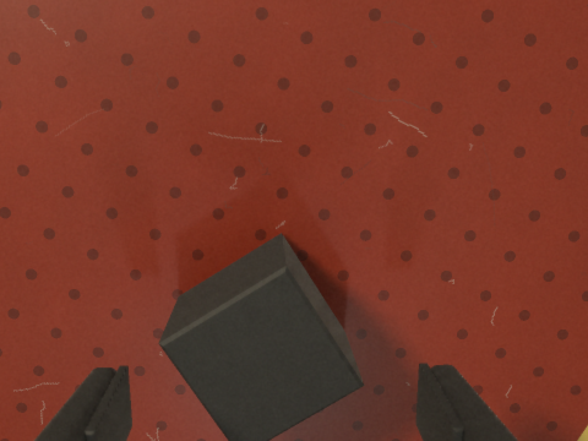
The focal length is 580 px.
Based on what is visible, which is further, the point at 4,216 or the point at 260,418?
the point at 4,216

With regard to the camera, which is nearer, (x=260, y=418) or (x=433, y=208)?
(x=260, y=418)

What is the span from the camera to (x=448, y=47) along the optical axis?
0.559 ft

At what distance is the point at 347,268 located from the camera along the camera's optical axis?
182 mm

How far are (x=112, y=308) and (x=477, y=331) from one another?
116mm

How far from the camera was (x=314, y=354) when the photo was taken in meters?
0.15

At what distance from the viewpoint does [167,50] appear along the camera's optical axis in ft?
0.55

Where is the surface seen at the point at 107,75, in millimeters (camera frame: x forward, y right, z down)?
(167, -54, -42)

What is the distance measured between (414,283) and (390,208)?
25 millimetres

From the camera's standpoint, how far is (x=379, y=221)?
7.08 inches

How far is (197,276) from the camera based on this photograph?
0.592ft

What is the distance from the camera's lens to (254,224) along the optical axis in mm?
178

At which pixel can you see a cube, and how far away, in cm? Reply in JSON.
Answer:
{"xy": [260, 346], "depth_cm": 14.6}

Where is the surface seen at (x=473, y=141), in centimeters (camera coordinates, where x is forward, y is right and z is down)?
(17.6, 5.4, -2.4)

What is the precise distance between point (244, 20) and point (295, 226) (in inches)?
2.44

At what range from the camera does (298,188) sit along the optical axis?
0.18 m
